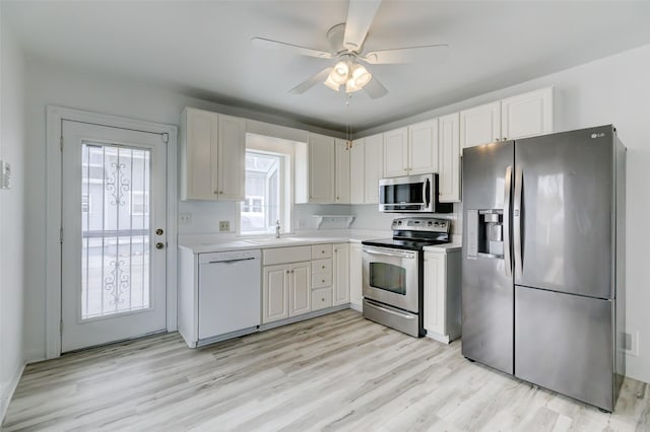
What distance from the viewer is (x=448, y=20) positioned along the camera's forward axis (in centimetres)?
194

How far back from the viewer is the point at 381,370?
2.41 metres

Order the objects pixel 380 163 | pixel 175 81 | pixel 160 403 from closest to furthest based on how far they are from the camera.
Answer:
pixel 160 403
pixel 175 81
pixel 380 163

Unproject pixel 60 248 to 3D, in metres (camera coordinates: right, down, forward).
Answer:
(-2.28, 0.29, 2.63)

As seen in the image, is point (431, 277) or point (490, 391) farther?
point (431, 277)

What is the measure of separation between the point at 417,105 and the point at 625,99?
175cm

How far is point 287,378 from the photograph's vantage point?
2301 millimetres

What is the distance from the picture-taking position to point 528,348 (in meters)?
2.18

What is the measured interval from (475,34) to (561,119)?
123cm

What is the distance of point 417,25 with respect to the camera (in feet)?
6.56

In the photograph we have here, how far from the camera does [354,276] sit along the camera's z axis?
3.81 m

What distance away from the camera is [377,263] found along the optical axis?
11.2ft

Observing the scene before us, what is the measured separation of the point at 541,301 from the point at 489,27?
6.22ft

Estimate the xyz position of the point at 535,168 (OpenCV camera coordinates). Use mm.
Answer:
(1494, -335, 2156)

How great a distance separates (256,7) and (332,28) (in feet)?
1.62

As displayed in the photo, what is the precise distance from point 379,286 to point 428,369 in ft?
3.57

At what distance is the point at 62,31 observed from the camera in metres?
2.11

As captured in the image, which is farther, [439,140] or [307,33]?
[439,140]

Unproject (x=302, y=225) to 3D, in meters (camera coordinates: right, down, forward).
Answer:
(-0.31, 0.13, 4.19)

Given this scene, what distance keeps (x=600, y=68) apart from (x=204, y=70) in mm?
3303

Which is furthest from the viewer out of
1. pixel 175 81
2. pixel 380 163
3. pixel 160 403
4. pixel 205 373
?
pixel 380 163

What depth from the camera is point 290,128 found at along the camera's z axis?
3.84 m
